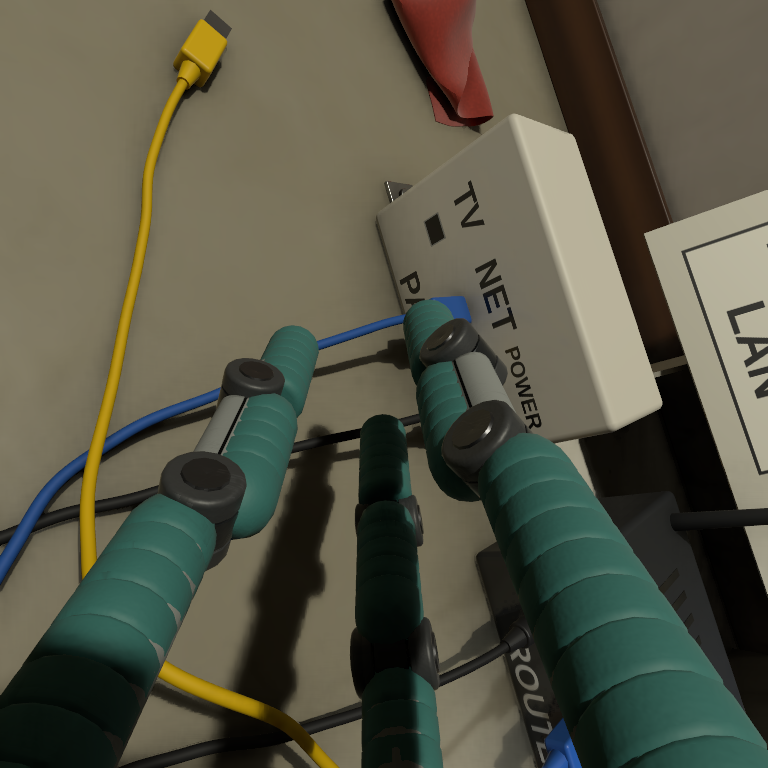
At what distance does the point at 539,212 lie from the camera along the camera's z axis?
0.240 meters

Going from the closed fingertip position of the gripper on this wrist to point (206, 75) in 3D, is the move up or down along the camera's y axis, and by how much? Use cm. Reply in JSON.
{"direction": "up", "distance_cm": 14.3}

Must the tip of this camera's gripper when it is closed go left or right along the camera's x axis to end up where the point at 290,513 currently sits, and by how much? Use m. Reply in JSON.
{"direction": "left", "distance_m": 0.035}

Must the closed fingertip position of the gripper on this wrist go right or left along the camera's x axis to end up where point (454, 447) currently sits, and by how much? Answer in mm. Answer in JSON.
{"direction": "right", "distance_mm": 17}

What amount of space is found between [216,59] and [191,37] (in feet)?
0.042

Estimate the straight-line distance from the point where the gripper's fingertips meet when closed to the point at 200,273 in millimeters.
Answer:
109

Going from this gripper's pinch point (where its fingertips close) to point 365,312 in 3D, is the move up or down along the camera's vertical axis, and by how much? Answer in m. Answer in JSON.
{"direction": "up", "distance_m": 0.040}

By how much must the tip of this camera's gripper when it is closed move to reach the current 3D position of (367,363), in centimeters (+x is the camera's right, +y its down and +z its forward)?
(-0.4, -1.2, 11.5)

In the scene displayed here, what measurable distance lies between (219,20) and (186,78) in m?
0.045

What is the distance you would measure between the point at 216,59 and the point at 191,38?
0.041ft

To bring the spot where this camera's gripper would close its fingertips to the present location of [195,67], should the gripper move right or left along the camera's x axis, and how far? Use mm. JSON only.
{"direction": "left", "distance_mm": 80}

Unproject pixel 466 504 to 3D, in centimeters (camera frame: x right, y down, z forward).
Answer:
(4.6, 6.8, 30.4)

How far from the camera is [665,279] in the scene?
1.009ft

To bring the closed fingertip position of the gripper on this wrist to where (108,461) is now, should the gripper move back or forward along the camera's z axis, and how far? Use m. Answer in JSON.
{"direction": "forward", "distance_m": 0.023}

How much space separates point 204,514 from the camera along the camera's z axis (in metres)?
0.092

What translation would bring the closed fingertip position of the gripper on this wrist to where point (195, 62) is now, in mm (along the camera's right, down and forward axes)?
(-80, -146, 77)

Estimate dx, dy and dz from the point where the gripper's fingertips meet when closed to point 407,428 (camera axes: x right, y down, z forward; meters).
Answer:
(0.017, 0.023, 0.122)

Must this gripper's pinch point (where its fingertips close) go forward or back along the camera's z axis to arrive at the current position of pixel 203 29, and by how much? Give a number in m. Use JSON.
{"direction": "forward", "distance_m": 0.082}

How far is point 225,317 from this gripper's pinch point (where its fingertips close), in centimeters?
9.7

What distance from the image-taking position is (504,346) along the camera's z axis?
263mm
